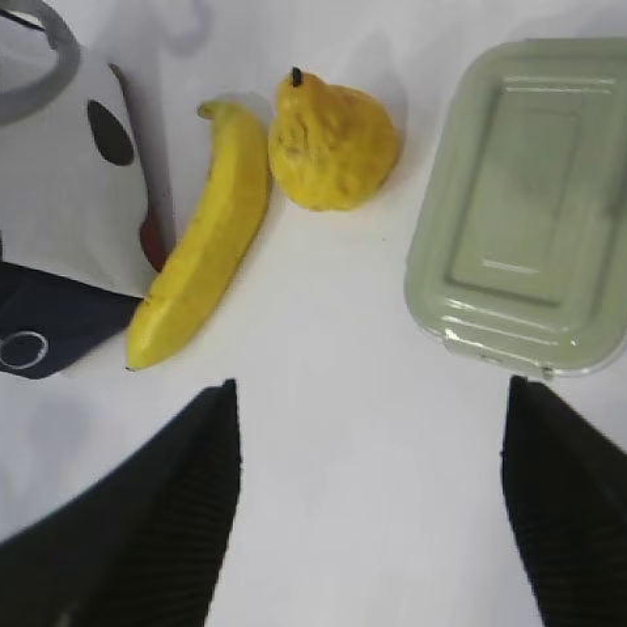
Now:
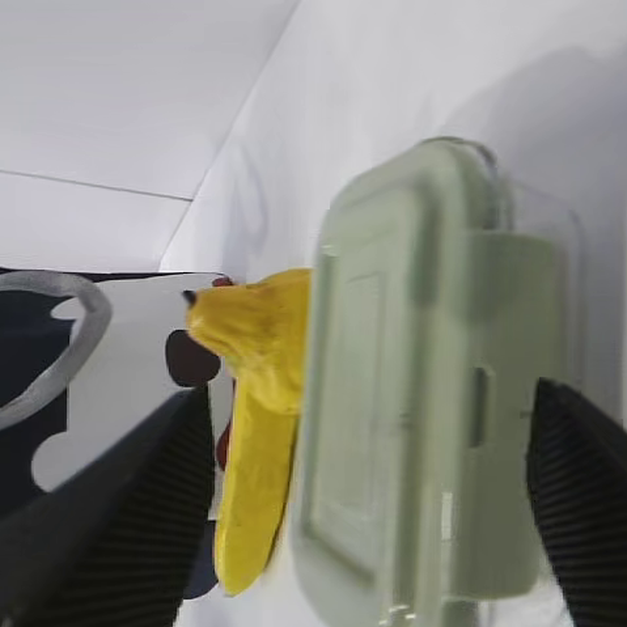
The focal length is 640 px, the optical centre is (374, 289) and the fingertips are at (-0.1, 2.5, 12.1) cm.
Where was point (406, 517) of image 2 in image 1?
[603, 268]
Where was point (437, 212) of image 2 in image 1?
out of view
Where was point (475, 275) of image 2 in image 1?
out of view
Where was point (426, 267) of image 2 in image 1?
out of view
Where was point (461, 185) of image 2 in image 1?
out of view
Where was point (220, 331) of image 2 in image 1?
[315, 118]
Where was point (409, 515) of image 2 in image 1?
[605, 267]
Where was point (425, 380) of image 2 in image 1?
out of view
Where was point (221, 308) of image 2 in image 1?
[325, 97]
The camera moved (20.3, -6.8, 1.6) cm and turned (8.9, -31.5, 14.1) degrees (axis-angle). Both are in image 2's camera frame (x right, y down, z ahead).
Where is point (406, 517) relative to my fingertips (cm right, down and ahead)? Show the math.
Same point in image 1: (603, 268)
Lens distortion: small
Without the rotation = (603, 268) rotated by (-8.9, 31.5, -14.1) degrees = (1158, 243)
Disparity in x = 1158 - 406 = 752 px
Pixels from centre = 1158 - 374 = 784 px
Depth = (focal length * move right - pixels from centre * move ahead) / disparity = (640 * 20.3 - 784 * 1.6) / 752 = (12992 - 1254.4) / 752 = 11737.6 / 752 = 15.6 cm
Right of the camera = (x - centre x) * depth / focal length = (406 - 374) * 15.6 / 640 = 0.8 cm
Down from the camera = (y - centre y) * depth / focal length = (517 - 289) * 15.6 / 640 = 5.6 cm
Offset = (right, down, depth) - fingertips = (0.8, 5.6, 15.6) - (-0.1, 2.5, 12.1) = (0.9, 3.1, 3.5) cm
Between the fingers? no
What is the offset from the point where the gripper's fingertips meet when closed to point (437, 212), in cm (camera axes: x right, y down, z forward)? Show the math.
Same point in image 1: out of view, so can't triangulate
Estimated depth ≈ 16.6 cm
Right of the camera = (x - centre x) * depth / focal length = (437 - 374) * 16.6 / 640 = 1.6 cm
Down from the camera = (y - centre y) * depth / focal length = (212 - 289) * 16.6 / 640 = -2.0 cm
Offset = (right, down, depth) - fingertips = (1.6, -2.0, 16.6) - (-0.1, 2.5, 12.1) = (1.7, -4.5, 4.5) cm
Between the fingers? no
